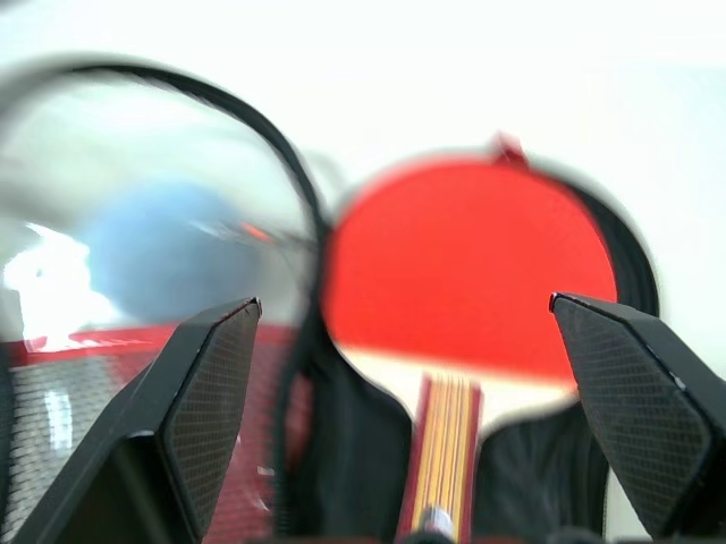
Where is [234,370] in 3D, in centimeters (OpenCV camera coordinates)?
(-2.4, 1.9, 8.7)

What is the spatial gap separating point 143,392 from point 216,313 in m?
0.024

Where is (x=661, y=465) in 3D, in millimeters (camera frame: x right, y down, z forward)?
(46, 30, 67)

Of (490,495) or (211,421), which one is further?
(490,495)

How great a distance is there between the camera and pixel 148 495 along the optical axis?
0.198 feet

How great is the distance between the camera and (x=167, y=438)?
0.195ft

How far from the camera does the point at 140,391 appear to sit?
65 mm

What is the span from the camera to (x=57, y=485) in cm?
5.5

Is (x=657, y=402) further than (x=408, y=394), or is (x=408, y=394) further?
(x=408, y=394)

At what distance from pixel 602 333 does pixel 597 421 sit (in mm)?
18

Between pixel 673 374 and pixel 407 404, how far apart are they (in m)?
0.154

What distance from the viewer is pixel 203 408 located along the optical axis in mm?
70

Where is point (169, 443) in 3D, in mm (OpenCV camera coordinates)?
(-25, 23, 60)

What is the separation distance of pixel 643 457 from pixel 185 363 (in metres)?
0.075

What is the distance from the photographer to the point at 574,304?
3.81 inches

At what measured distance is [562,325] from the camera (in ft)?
0.341

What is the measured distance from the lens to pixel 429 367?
21.6 centimetres

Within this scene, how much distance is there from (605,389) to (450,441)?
128mm

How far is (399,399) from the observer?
8.35 inches
